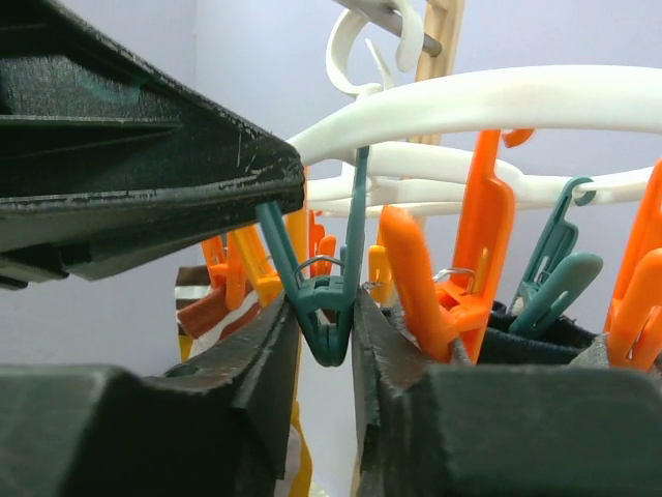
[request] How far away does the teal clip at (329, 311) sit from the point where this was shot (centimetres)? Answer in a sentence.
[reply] Along the camera's viewing axis, the teal clip at (329, 311) is 13.1 centimeters out.
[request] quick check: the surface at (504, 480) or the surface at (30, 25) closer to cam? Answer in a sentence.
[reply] Of the surface at (504, 480) and the surface at (30, 25), nearest the camera position is the surface at (504, 480).
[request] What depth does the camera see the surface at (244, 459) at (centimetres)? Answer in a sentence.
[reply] The surface at (244, 459) is at a depth of 6.8 centimeters.
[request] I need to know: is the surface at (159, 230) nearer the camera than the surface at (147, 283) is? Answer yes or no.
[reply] yes
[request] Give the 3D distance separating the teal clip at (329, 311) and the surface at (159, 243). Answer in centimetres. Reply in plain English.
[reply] Straight-line distance, the teal clip at (329, 311) to the surface at (159, 243): 5.6 centimeters.
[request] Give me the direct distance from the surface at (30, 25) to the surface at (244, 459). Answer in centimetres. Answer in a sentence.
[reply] From the surface at (30, 25) to the surface at (244, 459) it is 12.0 centimeters.
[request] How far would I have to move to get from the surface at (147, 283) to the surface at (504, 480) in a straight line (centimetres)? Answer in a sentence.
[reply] Measured in 3D, the distance from the surface at (147, 283) to the surface at (504, 480) is 75.1 centimeters.
